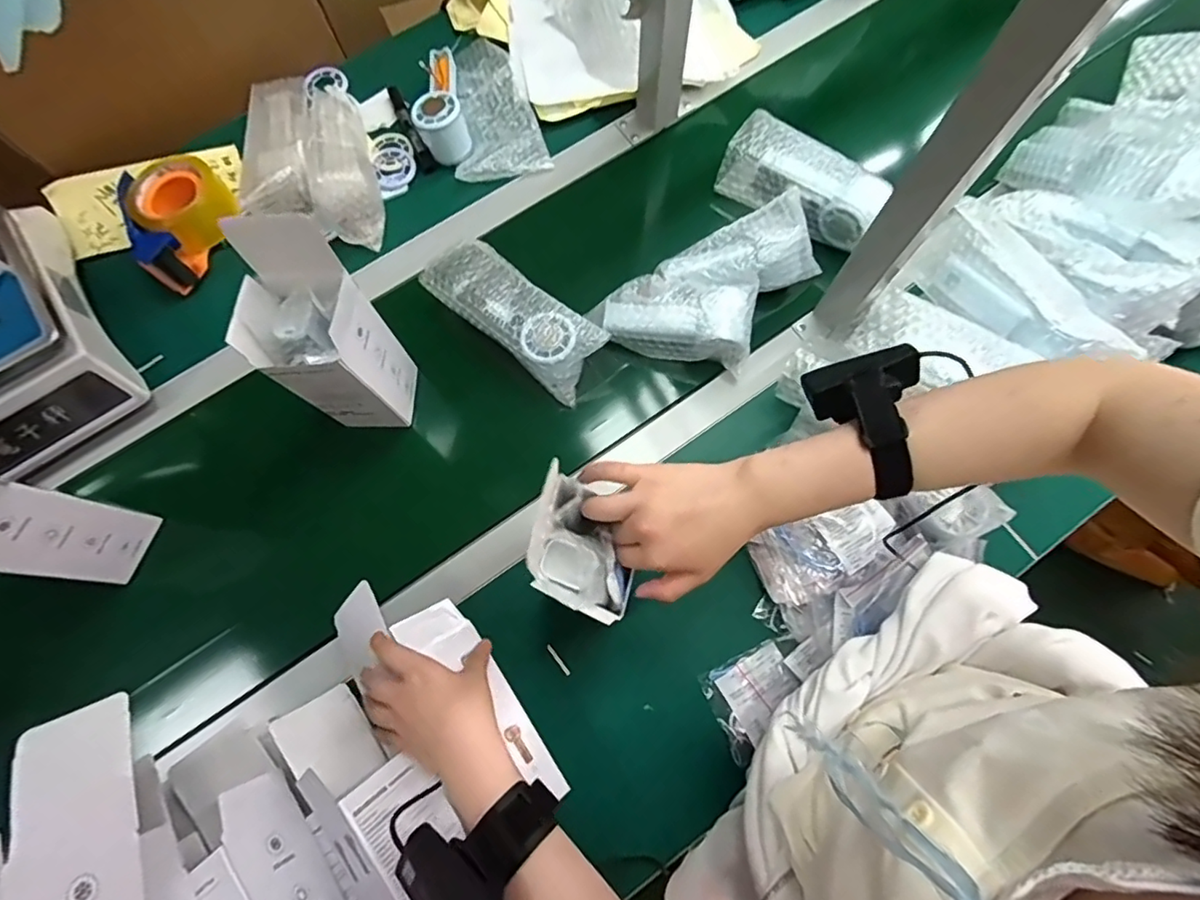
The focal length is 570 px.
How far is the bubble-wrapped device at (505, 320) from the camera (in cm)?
60.3
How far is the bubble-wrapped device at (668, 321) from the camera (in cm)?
60.7
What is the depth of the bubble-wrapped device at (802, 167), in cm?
65.5
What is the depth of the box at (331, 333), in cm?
51.4
